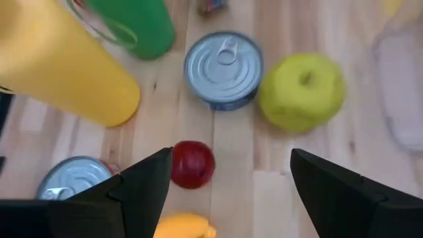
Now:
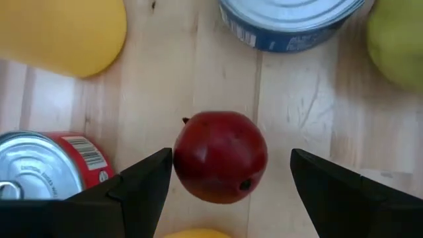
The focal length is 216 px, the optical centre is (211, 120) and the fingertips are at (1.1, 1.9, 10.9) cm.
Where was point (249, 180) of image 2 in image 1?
[204, 171]
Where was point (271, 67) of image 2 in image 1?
[219, 119]
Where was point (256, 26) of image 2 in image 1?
[208, 99]
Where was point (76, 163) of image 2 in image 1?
[110, 173]
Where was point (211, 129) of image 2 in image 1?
[185, 148]
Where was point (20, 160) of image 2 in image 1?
[75, 174]
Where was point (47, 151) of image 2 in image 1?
[93, 167]
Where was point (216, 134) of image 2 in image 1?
[188, 151]
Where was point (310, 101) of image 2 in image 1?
[241, 136]
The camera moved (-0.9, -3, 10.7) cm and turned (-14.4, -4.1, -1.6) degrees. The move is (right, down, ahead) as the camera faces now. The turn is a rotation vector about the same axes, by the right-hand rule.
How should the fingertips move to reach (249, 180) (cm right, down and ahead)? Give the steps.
Match in image 1: (204, 171)
Lens distortion: small
Without the rotation = (204, 171) rotated by (14.4, 4.1, 1.6) degrees = (219, 116)
Shift in y = 116 - 180 = -64 px
Pixels from centre = 116 - 120 = -4 px
Depth = (focal length * move down - pixels from centre * move ahead) / shift = (216 * (-3) - (-4) * 10.7) / (-64) = (-648 - (-42.8)) / (-64) = -605.2 / (-64) = 9.5 cm
Right of the camera = (x - centre x) * depth / focal length = (249 - 211) * 9.5 / 216 = 1.7 cm
Down from the camera = (y - centre y) * depth / focal length = (180 - 120) * 9.5 / 216 = 2.6 cm
Offset = (right, down, depth) - fingertips = (1.7, 2.6, 9.5) - (1.1, 1.9, 10.9) = (0.6, 0.7, -1.4) cm
Would the fingertips close on that exact spot? yes
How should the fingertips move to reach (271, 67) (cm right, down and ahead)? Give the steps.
Match in image 1: (219, 119)
Lens distortion: small
Without the rotation = (219, 119) rotated by (14.4, 4.1, 1.6) degrees = (236, 64)
Shift in x = 236 - 271 = -35 px
Pixels from centre = 236 - 211 = 25 px
Depth = (focal length * move right - pixels from centre * move ahead) / shift = (216 * (-0.9) - 25 * 10.7) / (-35) = (-194.4 - 267.5) / (-35) = -461.9 / (-35) = 13.2 cm
Right of the camera = (x - centre x) * depth / focal length = (271 - 211) * 13.2 / 216 = 3.7 cm
Down from the camera = (y - centre y) * depth / focal length = (67 - 120) * 13.2 / 216 = -3.2 cm
Offset = (right, down, depth) - fingertips = (3.7, -3.2, 13.2) - (1.1, 1.9, 10.9) = (2.6, -5.1, 2.3) cm
Would the fingertips close on that exact spot? no
